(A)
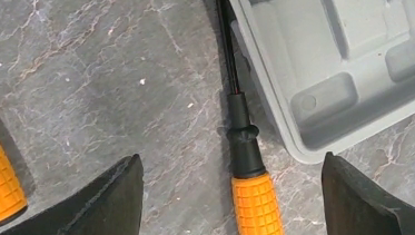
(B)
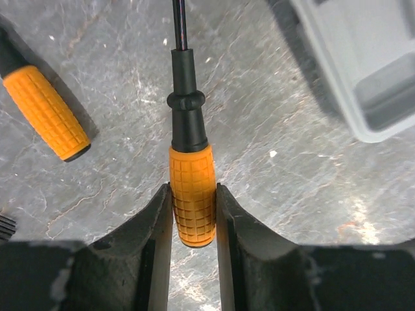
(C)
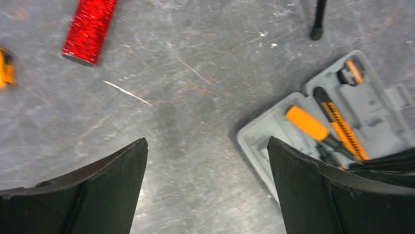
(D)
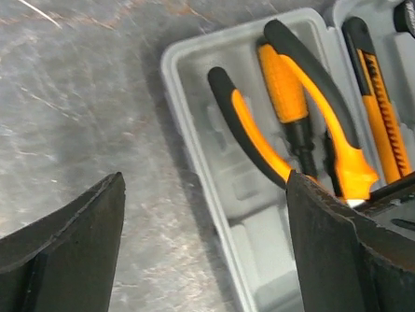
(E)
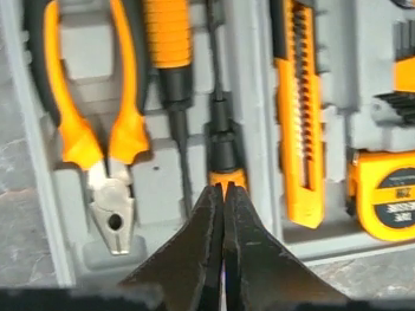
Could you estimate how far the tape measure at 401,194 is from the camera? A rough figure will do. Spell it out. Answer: Three hundred eight millimetres.
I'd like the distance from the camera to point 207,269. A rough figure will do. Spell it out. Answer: Eighty-seven millimetres.
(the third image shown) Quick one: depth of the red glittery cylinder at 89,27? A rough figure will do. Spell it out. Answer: Two hundred fifty-four millimetres.
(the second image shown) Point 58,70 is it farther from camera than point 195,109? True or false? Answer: True.
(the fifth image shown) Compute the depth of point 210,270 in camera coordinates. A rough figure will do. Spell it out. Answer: Eighty-six millimetres.
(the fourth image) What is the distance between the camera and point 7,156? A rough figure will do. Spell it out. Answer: Two hundred twenty-nine millimetres.
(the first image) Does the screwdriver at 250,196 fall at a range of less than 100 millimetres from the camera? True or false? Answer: False.
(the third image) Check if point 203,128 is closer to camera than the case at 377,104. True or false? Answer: True.
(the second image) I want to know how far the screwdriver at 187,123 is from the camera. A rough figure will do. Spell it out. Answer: One hundred sixteen millimetres.
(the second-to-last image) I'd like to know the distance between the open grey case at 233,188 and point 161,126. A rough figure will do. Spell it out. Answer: Sixty-three millimetres.
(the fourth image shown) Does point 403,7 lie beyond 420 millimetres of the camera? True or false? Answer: False.
